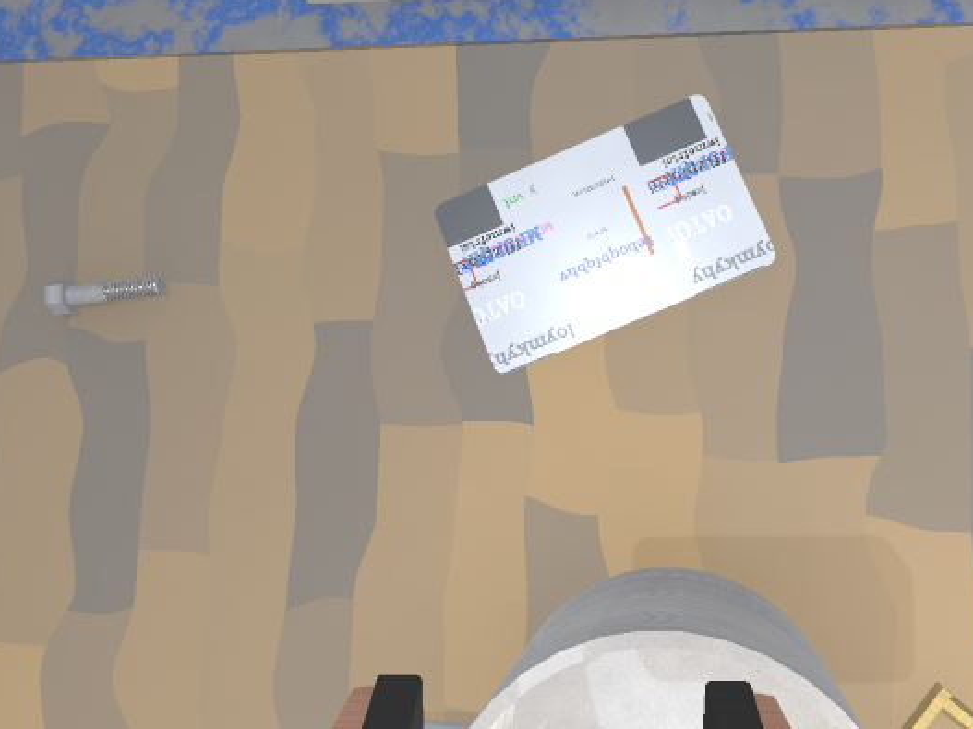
Which way should I jog the tool to line it up with the bolt, left or right?
Answer:
Left
Give me the in-plane correction for aiming the gripper at the card. Use millimeters.
Answer:
Right by 10 mm; up by 34 mm
Please report the distance between the lens and the card. Use millimeters.
Answer:
Roughly 287 mm
In the wrist camera, up or down from the end effector centerline, how far is the bolt (millimeters)?
Answer:
Up by 14 mm
Must the end effector translate rightward to align with pixel (896, 406)?
Answer:
Yes
Am I supposed to move up or down in my camera frame to point at pixel (74, 69)?
Answer:
Up
How far past the fingertips, in the pointing direction, is the bolt (millimeters)?
Answer:
Roughly 167 mm
Looking down from my wrist, is pixel (74, 69) off to my left?
Answer:
Yes
